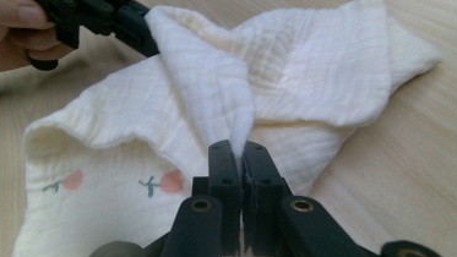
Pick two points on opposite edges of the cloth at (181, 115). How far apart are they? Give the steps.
True size ~ 25.7 cm
Opposite edges: (26, 165), (421, 40)
Size in the image = sqrt((421 - 26)**2 + (165 - 40)**2) = 414 px
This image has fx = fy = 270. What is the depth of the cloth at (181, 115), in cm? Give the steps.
Distance = focal length * true size / size in the image = 270 * 25.7 / 414 = 16.8 cm
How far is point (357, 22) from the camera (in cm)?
17.3
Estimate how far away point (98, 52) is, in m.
0.284
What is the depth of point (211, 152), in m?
0.095
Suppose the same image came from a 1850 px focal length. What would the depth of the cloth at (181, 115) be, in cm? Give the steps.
Distance = focal length * true size / size in the image = 1850 * 25.7 / 414 = 114.8 cm
